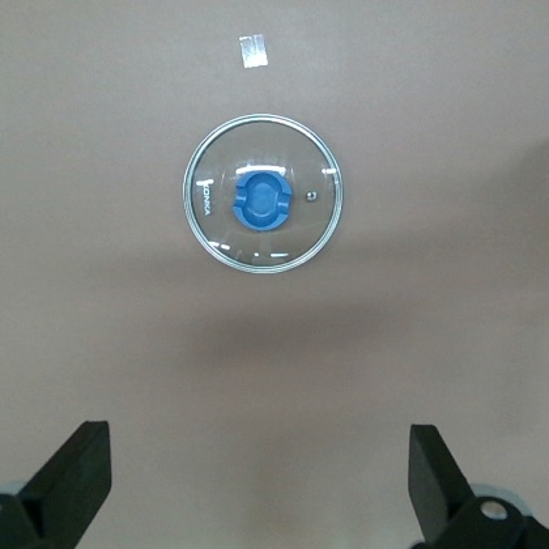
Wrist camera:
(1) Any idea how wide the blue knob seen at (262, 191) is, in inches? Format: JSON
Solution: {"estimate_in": 2.1}
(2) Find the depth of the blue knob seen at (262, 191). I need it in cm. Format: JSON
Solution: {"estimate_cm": 49.7}
